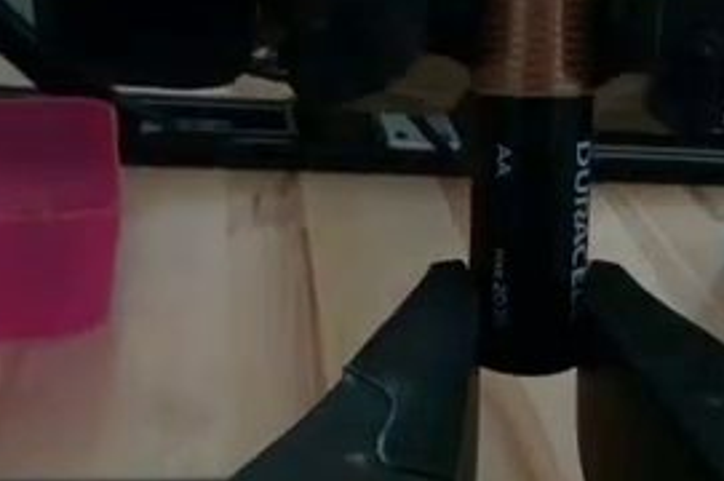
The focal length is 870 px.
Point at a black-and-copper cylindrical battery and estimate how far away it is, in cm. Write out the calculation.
Position in the image: (530, 196)
Opposite edges: (474, 158), (592, 161)
Apparent size = √((592 - 474)² + (161 - 158)²) = 118 px
Actual size ≈ 1.4 cm
Distance = focal length · actual size / apparent size = 870 · 1.4 / 118 = 10.3 cm
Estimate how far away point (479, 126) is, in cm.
10.2
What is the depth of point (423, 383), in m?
0.073
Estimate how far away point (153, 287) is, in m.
0.431
